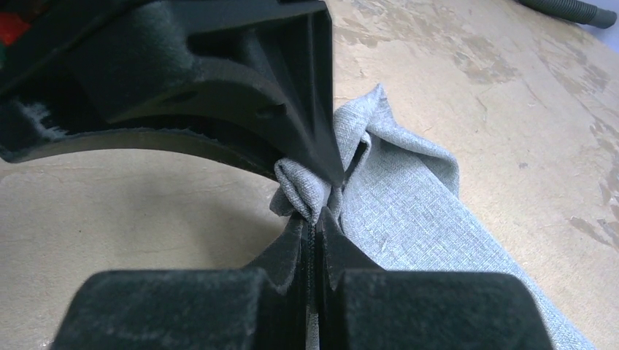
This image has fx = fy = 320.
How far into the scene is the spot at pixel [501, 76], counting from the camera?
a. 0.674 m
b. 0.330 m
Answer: b.
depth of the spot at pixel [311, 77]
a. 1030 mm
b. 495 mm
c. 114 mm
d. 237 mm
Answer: c.
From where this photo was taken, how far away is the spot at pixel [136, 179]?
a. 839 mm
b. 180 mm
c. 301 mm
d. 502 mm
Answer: b.
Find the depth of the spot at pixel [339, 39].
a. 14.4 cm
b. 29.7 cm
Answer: b.
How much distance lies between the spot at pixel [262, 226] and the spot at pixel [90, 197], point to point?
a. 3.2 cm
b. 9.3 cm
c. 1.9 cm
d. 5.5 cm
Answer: b.
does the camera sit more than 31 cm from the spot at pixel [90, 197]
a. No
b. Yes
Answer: a.
